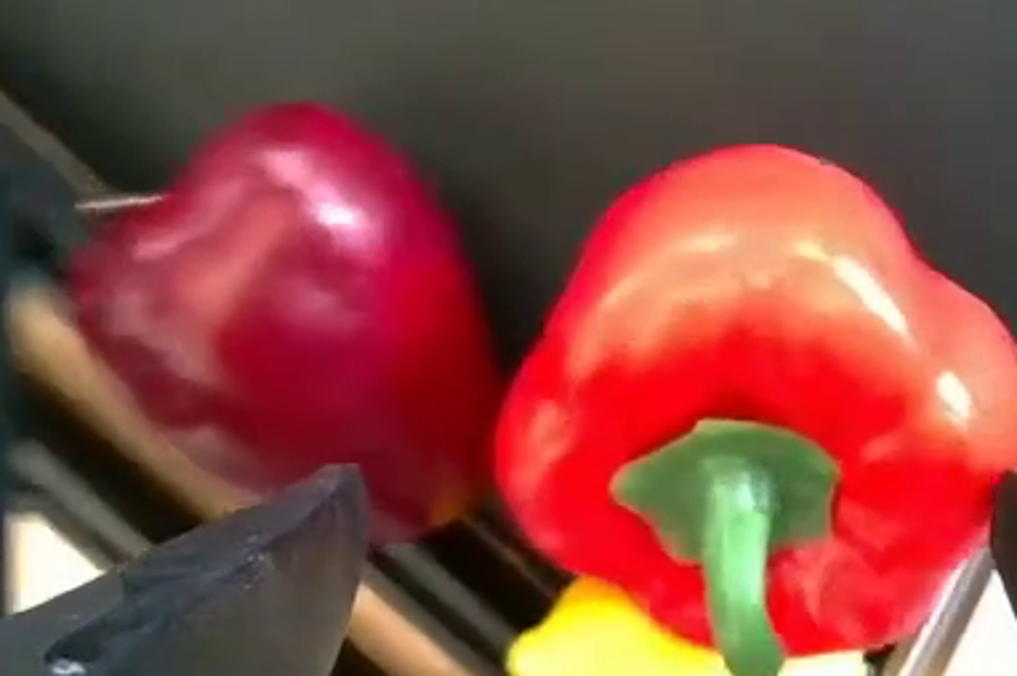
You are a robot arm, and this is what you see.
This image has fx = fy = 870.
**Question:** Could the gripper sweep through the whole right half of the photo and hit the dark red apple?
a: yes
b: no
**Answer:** b

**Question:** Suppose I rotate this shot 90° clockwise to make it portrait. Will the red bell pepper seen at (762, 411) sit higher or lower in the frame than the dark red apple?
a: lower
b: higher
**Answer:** a

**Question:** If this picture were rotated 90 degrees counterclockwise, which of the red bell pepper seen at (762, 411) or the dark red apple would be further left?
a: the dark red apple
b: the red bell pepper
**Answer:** a

